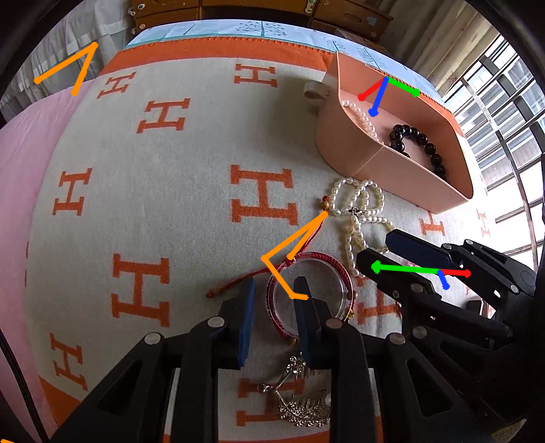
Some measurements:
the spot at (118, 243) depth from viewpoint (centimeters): 11.8
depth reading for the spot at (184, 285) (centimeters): 12.0
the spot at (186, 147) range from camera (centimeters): 14.4
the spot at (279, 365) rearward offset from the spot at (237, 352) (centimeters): 5.2
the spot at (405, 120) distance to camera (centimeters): 20.1
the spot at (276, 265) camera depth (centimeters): 13.4
